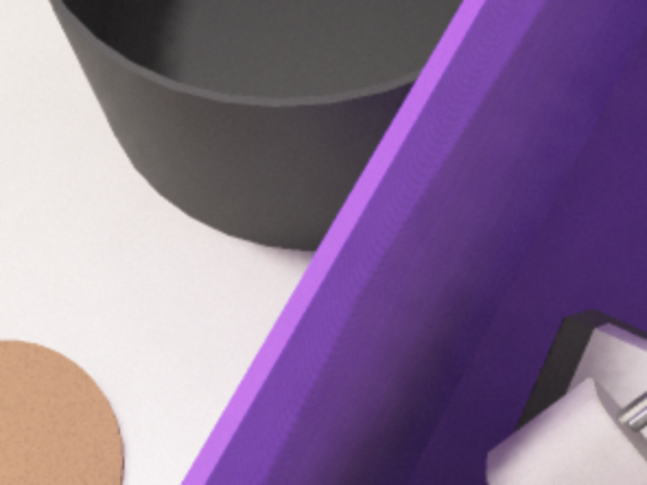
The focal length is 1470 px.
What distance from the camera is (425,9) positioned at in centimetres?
60.5

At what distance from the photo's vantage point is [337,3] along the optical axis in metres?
0.610

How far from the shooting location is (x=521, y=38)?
1.308 feet

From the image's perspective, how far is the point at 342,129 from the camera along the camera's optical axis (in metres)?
0.478

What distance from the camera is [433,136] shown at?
0.357 m

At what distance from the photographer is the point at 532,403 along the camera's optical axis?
1.445 feet

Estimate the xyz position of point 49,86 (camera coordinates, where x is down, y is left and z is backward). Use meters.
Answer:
(-0.065, 0.115, -0.610)

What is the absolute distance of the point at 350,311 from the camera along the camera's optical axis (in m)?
0.354

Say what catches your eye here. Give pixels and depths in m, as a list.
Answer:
- plug (586, 468): 0.386 m

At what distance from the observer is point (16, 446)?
0.539 meters
